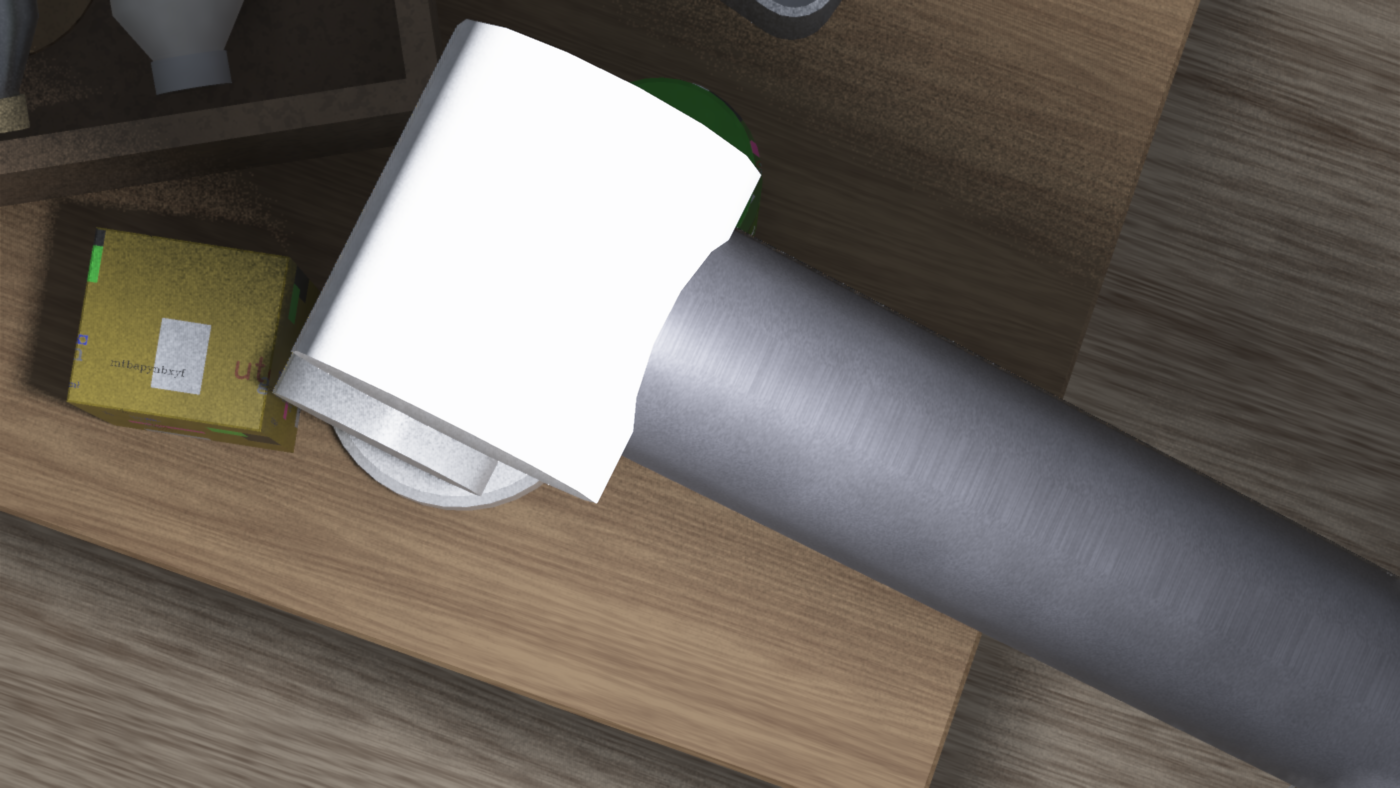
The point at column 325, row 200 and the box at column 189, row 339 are 0.5 ft apart.
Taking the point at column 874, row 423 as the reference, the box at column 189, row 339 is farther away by 1.5 ft.
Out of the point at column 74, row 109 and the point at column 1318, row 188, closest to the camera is the point at column 74, row 109.
